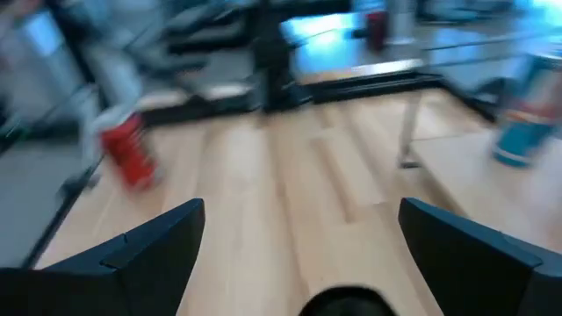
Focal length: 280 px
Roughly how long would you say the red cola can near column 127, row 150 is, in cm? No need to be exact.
13 centimeters
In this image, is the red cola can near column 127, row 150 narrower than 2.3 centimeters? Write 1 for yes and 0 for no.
0
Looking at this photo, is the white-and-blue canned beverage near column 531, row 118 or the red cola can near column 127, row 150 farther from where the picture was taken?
The red cola can
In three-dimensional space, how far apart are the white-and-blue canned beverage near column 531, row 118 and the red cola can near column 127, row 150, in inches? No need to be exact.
20 inches
